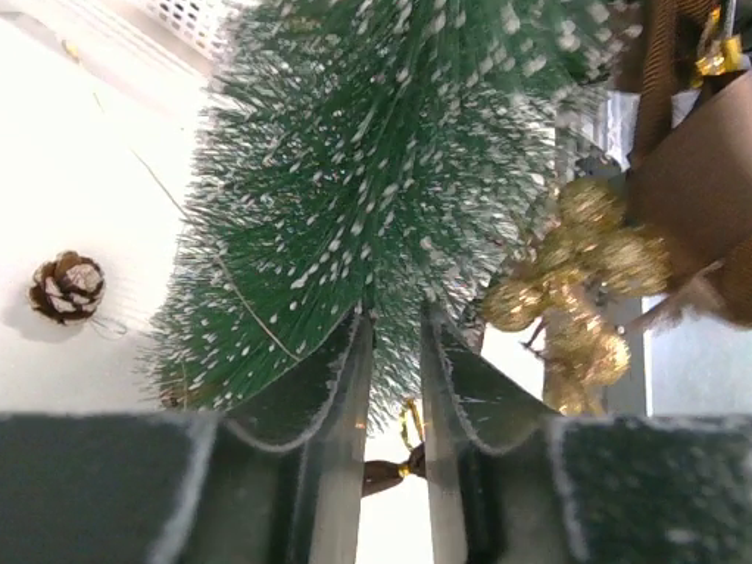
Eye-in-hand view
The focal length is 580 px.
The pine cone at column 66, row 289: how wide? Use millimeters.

Around 38 mm

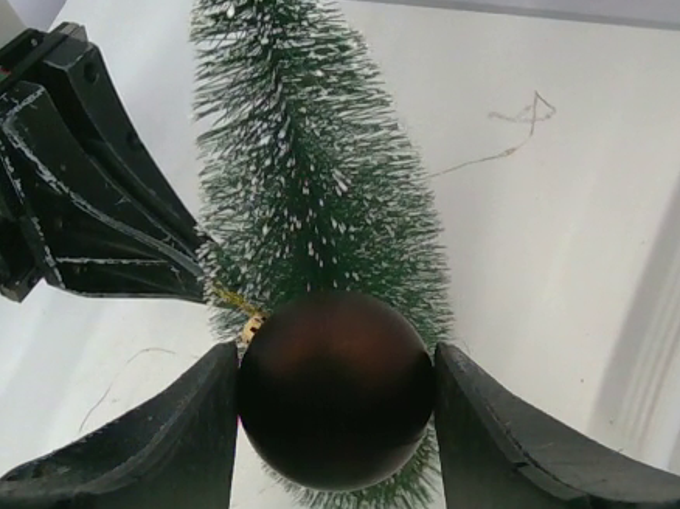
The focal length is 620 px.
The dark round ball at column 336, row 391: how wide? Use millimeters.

Around 44 mm

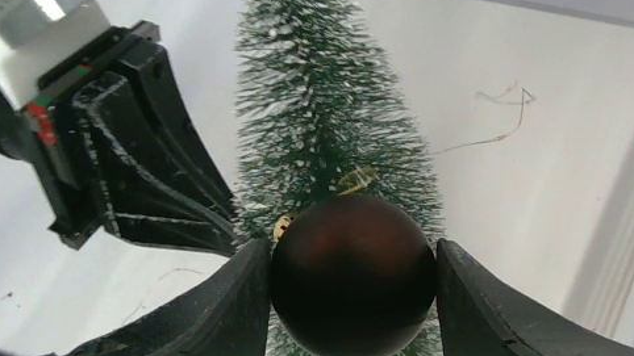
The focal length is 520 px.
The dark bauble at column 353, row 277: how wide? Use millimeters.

Around 45 mm

